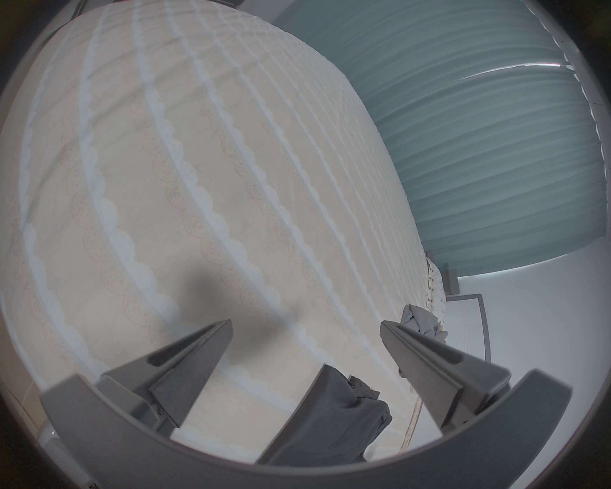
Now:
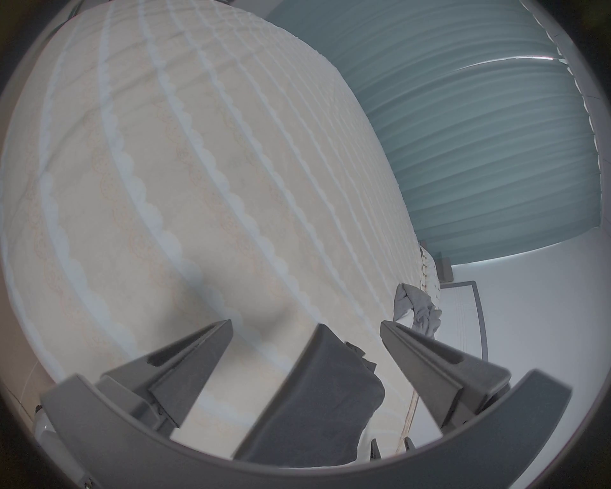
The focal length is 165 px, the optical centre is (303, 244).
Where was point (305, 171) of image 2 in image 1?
[314, 200]
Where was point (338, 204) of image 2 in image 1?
[348, 232]
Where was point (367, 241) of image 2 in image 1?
[376, 267]
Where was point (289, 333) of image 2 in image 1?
[294, 378]
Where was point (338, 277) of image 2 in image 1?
[346, 313]
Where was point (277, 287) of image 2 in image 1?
[282, 337]
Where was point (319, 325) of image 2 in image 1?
[324, 366]
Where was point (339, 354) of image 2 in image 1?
[344, 391]
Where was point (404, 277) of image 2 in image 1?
[411, 296]
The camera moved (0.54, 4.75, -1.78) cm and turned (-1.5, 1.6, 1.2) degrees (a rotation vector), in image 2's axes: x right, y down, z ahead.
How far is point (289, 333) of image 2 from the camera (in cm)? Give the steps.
Match in image 1: (294, 378)
Lens distortion: too large to triangulate
Depth ≈ 18.2 cm
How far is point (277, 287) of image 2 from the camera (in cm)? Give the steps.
Match in image 1: (282, 337)
Lens distortion: too large to triangulate
Depth ≈ 18.3 cm
